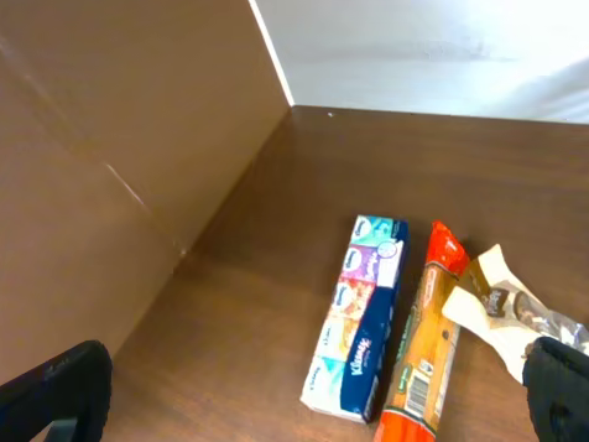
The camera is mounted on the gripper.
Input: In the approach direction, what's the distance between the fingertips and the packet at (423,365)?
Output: 0.253 m
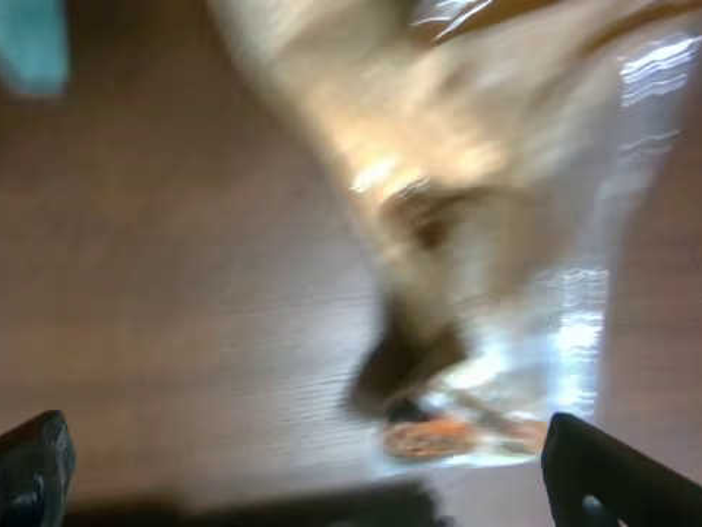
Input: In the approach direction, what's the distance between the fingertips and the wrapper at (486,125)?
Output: 0.103 m
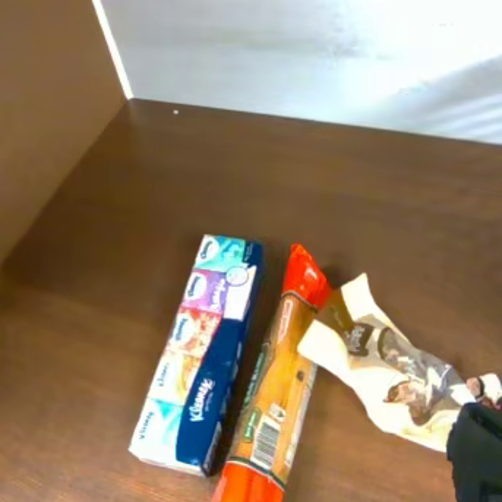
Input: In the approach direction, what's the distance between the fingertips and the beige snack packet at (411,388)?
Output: 0.288 m
